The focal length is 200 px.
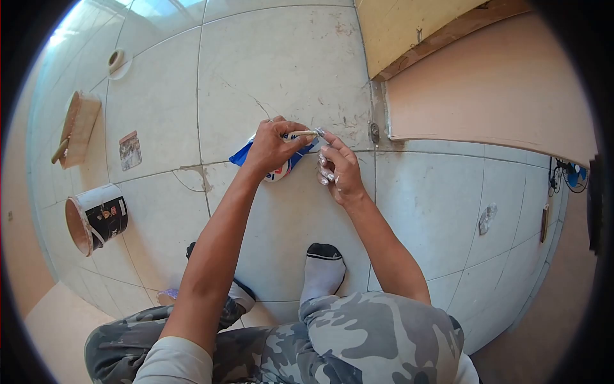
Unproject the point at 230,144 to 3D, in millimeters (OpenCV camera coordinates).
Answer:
(-160, -133, 408)

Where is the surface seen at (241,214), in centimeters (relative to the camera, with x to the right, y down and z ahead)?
(-10.1, 1.7, 32.2)

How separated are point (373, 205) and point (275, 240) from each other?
245mm

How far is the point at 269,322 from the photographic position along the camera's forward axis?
54.8 cm

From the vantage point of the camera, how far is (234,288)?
43.8 cm

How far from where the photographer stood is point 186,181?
0.426 meters

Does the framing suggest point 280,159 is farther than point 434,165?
No

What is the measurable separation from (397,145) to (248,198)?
1.149ft

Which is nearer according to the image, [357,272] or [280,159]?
[280,159]

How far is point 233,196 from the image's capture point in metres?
0.318

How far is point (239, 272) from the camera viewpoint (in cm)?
50.0

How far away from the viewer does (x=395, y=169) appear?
0.428 metres

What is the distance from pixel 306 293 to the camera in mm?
462

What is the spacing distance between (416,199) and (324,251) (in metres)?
0.271

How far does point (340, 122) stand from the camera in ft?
1.311

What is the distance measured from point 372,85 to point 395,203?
28.8 cm

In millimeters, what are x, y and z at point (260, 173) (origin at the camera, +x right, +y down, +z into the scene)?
(-72, -53, 338)

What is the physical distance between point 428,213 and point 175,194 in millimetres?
675

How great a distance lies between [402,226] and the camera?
46.6 cm

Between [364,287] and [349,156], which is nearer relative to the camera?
[349,156]

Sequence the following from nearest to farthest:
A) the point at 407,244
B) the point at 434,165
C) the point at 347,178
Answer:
the point at 347,178 → the point at 434,165 → the point at 407,244

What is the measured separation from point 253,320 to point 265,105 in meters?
0.619

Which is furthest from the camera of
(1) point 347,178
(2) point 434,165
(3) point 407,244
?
(3) point 407,244
